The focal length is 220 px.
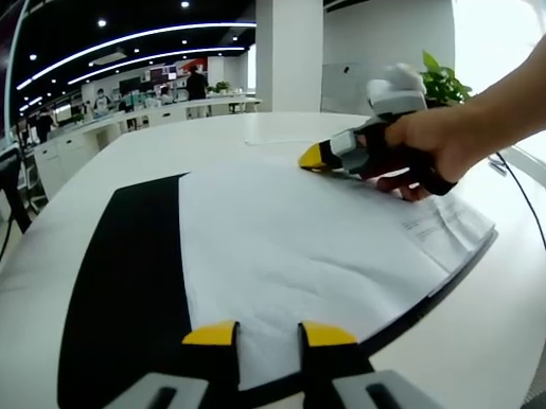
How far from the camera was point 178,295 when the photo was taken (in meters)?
0.135

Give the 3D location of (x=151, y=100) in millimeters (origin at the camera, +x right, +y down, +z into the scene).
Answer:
(-1740, -1548, 2628)

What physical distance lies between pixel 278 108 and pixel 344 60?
1.493 m

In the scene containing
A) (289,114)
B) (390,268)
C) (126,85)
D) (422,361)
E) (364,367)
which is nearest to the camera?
(364,367)

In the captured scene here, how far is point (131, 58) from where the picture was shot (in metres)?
4.463

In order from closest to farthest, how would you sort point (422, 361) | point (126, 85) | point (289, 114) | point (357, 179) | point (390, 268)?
point (422, 361)
point (390, 268)
point (357, 179)
point (289, 114)
point (126, 85)

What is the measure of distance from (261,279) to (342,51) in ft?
12.655

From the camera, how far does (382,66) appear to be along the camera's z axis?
230.7cm

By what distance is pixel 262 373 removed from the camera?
90 mm

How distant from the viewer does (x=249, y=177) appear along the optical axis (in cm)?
29.9

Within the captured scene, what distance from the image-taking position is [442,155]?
6.29 inches

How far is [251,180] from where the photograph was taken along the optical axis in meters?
0.288

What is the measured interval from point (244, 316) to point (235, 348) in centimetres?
3.2

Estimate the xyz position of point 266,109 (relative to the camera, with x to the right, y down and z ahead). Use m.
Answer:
(-0.080, -1.259, 2.769)

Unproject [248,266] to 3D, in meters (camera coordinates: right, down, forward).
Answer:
(-0.018, 0.045, 0.157)

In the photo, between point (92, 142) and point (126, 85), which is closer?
point (92, 142)

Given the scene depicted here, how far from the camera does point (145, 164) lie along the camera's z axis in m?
0.383

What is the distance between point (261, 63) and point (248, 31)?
3.714 meters

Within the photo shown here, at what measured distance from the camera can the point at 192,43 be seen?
5006 mm

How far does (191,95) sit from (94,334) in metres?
4.663

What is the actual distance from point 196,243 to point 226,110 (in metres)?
5.062

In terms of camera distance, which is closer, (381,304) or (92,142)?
(381,304)

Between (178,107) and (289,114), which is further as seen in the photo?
(178,107)
